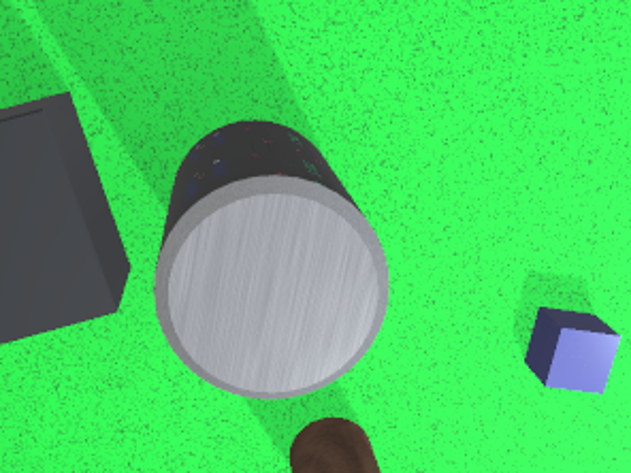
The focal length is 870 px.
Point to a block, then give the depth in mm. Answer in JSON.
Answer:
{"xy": [572, 350], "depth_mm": 362}

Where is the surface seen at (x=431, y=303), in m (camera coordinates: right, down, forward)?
(0.051, 0.029, 0.379)

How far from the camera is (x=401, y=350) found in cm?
38.3

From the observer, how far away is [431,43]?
350 millimetres

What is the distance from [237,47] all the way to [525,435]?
217 millimetres

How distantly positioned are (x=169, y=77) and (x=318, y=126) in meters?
0.06

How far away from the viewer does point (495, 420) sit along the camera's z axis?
39.7 centimetres

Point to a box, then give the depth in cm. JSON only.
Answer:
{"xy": [28, 216], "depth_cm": 29.4}

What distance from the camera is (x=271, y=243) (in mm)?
237

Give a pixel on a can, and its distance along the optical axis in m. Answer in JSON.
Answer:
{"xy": [267, 265], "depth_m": 0.239}

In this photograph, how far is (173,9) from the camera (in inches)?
13.25

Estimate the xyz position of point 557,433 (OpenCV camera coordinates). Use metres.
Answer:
(0.114, 0.093, 0.403)

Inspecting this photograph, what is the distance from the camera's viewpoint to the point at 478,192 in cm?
36.8

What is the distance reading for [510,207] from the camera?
371mm

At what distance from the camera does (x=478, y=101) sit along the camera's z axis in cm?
35.8
